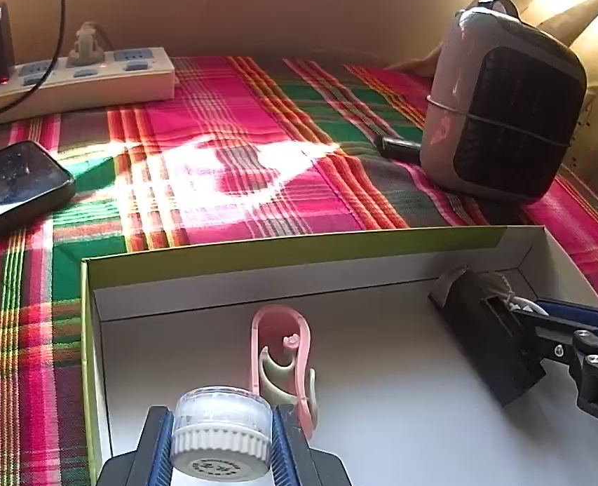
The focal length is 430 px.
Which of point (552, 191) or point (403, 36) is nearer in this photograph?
point (552, 191)

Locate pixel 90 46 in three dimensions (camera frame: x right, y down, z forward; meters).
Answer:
(-0.163, -0.172, 0.305)

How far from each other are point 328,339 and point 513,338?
8.4cm

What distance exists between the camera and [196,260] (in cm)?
15.5

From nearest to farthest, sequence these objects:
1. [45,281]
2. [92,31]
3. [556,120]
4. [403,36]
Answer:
[45,281] → [556,120] → [92,31] → [403,36]

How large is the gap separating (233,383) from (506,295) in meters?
0.136

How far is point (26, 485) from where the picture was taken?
0.339 feet

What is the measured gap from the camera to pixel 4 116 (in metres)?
0.269

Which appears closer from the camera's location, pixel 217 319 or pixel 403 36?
pixel 217 319

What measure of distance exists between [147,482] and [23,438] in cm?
7.8

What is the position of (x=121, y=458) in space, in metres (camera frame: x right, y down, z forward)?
(-0.039, 0.048, 0.082)

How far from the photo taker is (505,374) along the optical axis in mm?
167

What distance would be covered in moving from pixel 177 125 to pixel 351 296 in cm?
18.0

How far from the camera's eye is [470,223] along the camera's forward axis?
0.916ft

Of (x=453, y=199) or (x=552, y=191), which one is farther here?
(x=552, y=191)

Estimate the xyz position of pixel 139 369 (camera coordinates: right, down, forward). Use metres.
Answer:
(-0.058, 0.046, 0.146)

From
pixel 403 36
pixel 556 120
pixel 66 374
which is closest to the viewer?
pixel 66 374

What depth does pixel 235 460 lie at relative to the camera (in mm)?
97

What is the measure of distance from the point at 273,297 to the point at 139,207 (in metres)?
0.090

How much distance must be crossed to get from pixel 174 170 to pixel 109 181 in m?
0.039

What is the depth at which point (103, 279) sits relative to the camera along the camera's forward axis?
5.66 inches

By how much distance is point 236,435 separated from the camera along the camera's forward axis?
0.096 meters

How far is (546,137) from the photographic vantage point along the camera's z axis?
26.5 cm
